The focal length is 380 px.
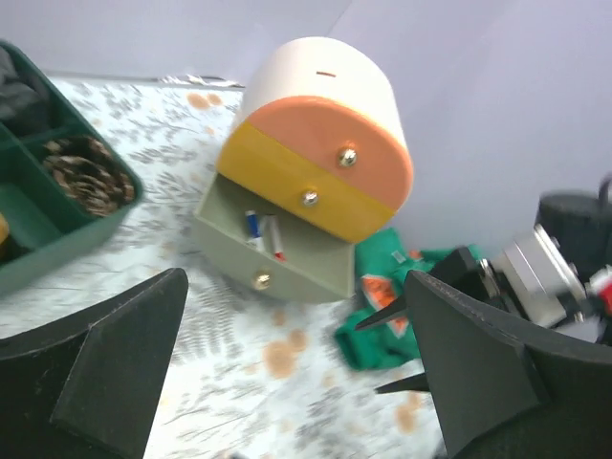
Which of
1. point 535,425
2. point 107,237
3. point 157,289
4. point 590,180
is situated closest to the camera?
point 535,425

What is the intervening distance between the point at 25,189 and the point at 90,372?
1.296 ft

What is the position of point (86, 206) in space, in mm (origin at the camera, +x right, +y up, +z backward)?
(-224, 28, -393)

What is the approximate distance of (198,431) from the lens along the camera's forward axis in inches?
14.76

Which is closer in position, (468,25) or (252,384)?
(252,384)

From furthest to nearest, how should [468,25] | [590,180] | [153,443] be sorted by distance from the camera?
[468,25] → [590,180] → [153,443]

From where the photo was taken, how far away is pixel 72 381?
0.076 meters

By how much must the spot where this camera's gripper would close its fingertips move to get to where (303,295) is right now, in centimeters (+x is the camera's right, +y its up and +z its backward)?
(0.8, -6.0, -32.4)

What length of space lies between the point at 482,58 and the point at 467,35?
0.157ft

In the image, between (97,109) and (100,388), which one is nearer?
(100,388)

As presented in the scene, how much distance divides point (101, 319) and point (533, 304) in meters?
0.272

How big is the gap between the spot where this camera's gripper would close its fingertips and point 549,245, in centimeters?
18.0

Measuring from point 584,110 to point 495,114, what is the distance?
0.121 m

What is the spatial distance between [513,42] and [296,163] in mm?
435

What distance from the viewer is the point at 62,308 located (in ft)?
1.192

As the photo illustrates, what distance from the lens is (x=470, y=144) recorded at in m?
0.658

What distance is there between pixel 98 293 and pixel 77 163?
0.446 ft

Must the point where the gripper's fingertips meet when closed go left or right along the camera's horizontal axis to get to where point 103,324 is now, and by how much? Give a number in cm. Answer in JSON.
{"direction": "left", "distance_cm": 4.5}

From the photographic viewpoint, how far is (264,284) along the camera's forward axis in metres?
0.448

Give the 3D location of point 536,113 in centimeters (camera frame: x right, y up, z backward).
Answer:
(37.6, 18.9, -58.5)

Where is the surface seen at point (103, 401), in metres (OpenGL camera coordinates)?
(-0.047, -0.040, -0.089)

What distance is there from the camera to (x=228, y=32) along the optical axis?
0.648 metres

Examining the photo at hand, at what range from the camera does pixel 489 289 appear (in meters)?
0.289

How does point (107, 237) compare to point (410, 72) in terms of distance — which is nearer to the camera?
point (107, 237)

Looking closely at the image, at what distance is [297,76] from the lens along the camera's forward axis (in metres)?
0.412

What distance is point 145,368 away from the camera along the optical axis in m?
0.113

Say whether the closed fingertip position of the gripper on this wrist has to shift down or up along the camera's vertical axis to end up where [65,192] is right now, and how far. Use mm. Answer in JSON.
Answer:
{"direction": "up", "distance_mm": 57}
